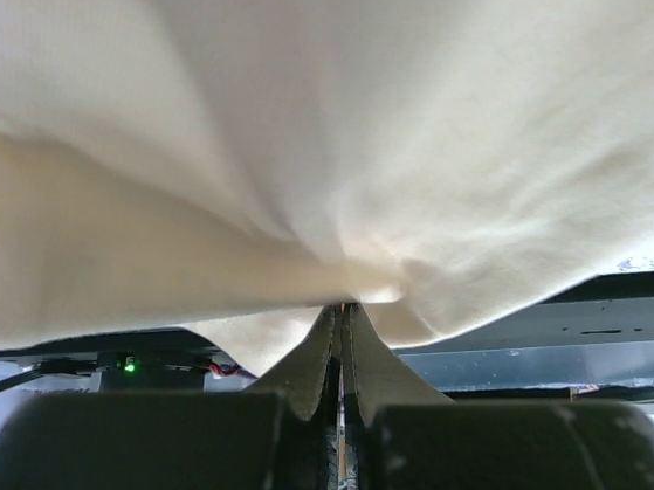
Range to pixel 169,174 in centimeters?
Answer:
Pixel 169,174 sits about 11.2 cm away.
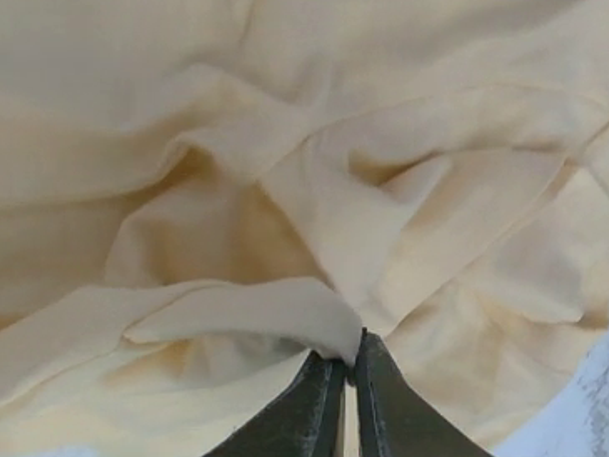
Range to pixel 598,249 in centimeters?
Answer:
Pixel 598,249 sits about 32.5 cm away.
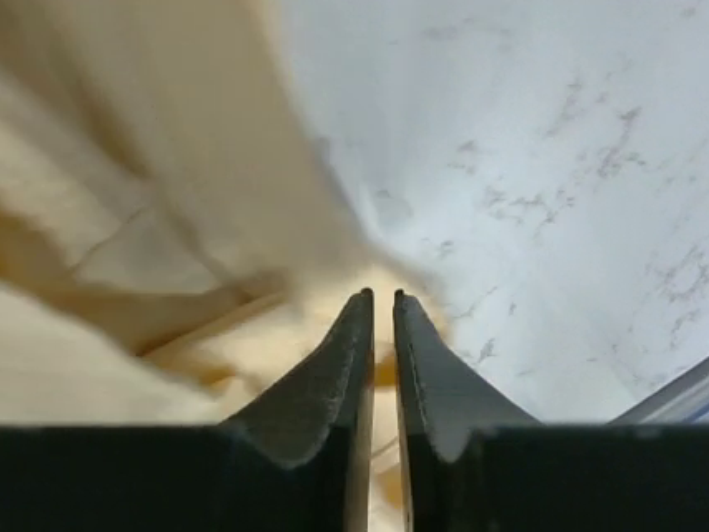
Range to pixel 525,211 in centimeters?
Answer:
Pixel 525,211 sits about 18.3 cm away.
